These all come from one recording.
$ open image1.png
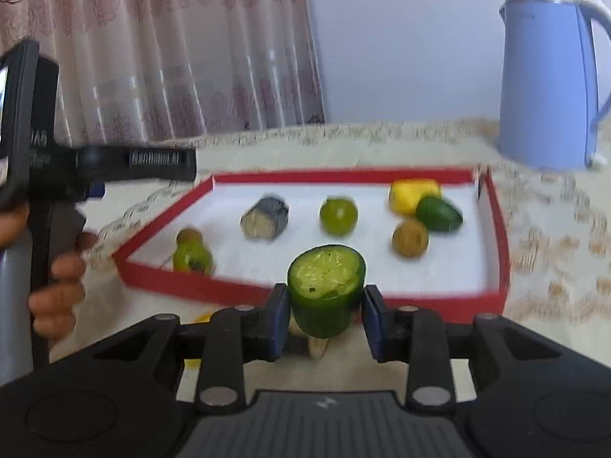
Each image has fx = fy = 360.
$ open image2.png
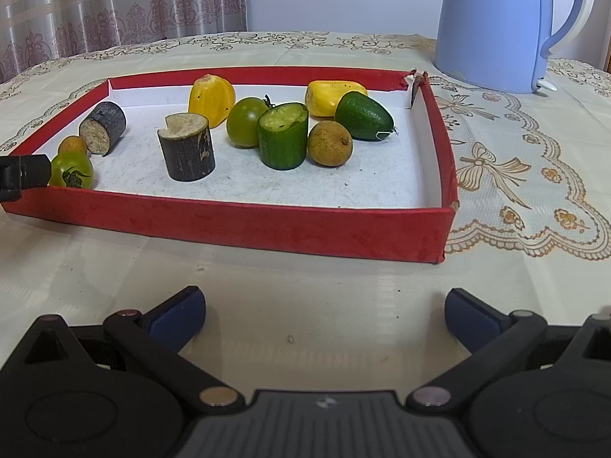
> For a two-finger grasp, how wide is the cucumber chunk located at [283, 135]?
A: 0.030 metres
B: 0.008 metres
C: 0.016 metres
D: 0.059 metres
A
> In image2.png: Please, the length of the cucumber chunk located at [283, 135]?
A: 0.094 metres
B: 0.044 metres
B
